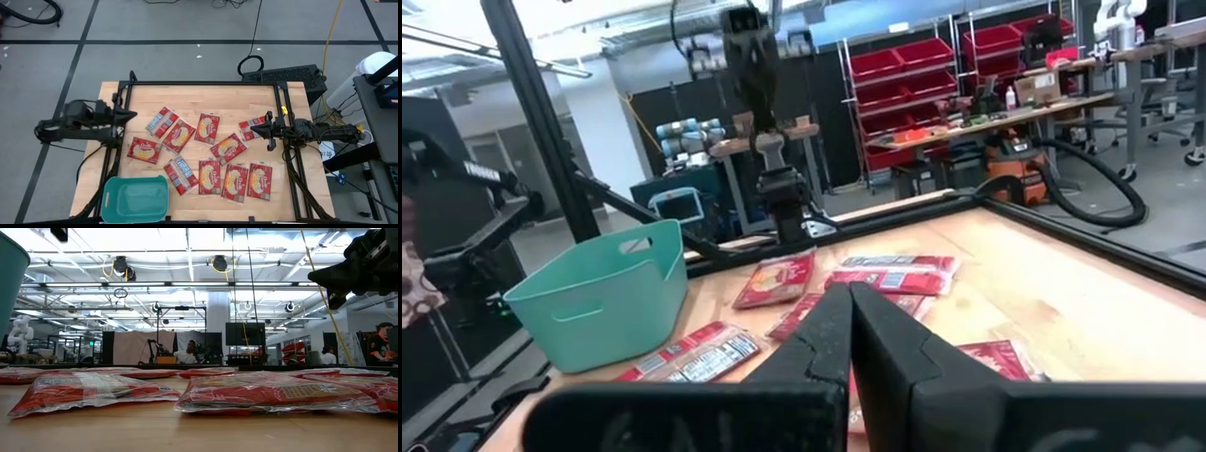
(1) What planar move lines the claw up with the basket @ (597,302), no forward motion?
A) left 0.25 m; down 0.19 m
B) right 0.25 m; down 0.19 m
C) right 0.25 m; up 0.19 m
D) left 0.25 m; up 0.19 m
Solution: A)
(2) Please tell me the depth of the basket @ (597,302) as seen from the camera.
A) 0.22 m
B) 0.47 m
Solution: B)
